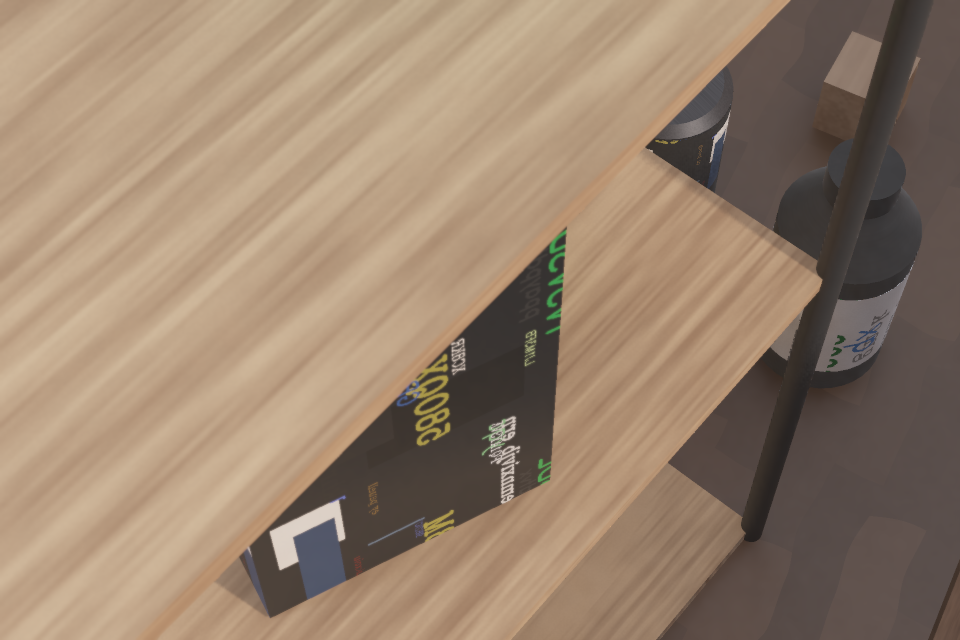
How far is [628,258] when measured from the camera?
1.846ft

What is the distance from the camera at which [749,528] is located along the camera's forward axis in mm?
721

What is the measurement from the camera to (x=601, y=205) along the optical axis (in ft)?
1.881

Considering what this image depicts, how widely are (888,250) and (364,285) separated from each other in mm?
409

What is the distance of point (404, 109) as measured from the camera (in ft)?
1.139

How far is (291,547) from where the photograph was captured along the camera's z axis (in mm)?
469

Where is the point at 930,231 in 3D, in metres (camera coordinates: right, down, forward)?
(0.208, -0.041, 0.811)

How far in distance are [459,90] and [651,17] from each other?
43mm

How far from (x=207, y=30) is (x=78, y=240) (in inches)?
2.17

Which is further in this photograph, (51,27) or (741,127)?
(741,127)

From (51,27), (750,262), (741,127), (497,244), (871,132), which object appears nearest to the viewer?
(497,244)

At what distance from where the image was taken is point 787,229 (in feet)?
2.312

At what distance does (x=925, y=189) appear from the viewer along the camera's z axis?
0.823 meters

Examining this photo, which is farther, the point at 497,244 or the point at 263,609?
the point at 263,609

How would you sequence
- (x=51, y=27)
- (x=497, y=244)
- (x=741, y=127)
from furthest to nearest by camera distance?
(x=741, y=127) → (x=51, y=27) → (x=497, y=244)

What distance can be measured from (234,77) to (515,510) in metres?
0.205

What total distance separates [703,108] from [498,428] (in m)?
0.248

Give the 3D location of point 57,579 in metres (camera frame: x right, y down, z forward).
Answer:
(-0.071, 0.044, 0.296)

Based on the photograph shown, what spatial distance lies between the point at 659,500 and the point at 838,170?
0.158 m

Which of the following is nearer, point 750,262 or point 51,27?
point 51,27

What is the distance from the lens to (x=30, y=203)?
336 millimetres

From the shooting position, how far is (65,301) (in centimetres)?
32.5

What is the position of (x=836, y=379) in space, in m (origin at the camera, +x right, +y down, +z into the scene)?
(0.155, 0.026, 0.763)
